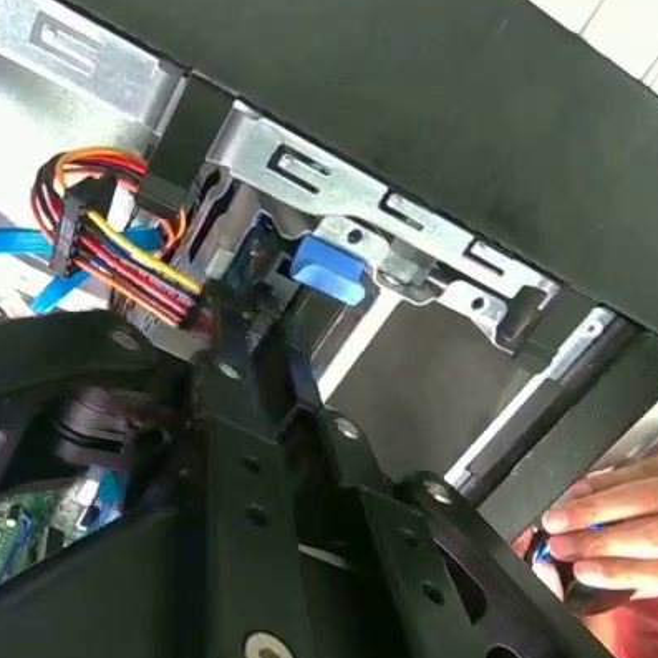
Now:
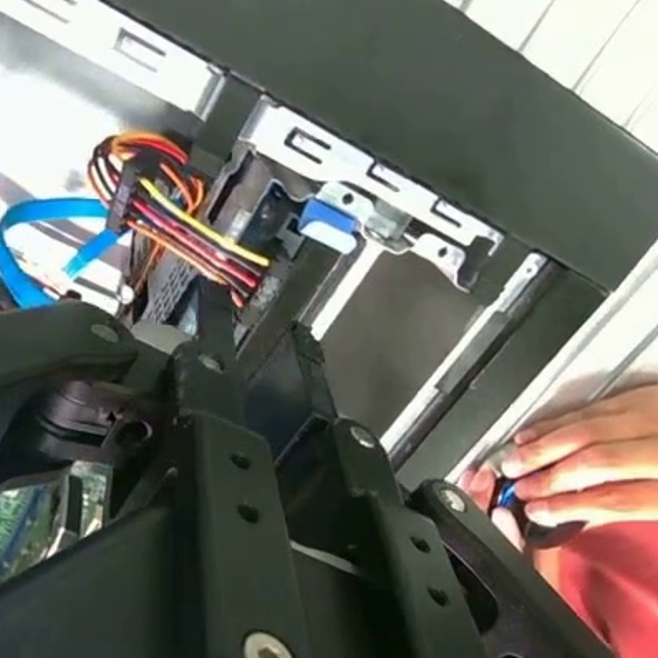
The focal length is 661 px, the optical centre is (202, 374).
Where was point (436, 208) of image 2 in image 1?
[471, 250]
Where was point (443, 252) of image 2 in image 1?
[478, 304]
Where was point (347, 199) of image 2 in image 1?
[353, 237]
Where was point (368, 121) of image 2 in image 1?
[380, 137]
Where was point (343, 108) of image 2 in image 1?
[346, 119]
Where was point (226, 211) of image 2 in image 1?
[206, 247]
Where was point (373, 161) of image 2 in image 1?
[387, 190]
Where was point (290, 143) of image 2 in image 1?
[276, 166]
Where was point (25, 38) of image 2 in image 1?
out of view
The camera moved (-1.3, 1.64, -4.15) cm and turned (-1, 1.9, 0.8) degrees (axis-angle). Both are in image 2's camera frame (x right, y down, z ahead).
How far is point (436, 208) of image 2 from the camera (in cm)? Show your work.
Match in image 1: (471, 250)
Lens distortion: small
With the camera's turn undone = (471, 250) rotated by (1, -1.9, -0.8) degrees = (445, 236)
Parallax in y = 236 − 208 = 28 px
Pixels from centre = 236 − 374 = -138 px
Depth = (focal length × move down − pixels from centre × move ahead) / parallax = (661 × 1.64 − (-138) × (-4.15)) / 28 = (1084.04 − 572.7) / 28 = 511.34 / 28 = 18.3 cm
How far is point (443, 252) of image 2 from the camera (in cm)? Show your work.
Match in image 1: (478, 304)
Lens distortion: small
With the camera's turn undone = (478, 304) rotated by (1, -1.9, -0.8) degrees = (452, 290)
Parallax in y = 290 − 252 = 38 px
Pixels from centre = 290 − 374 = -84 px
Depth = (focal length × move down − pixels from centre × move ahead) / parallax = (661 × 1.64 − (-84) × (-4.15)) / 38 = (1084.04 − 348.6) / 38 = 735.44 / 38 = 19.4 cm
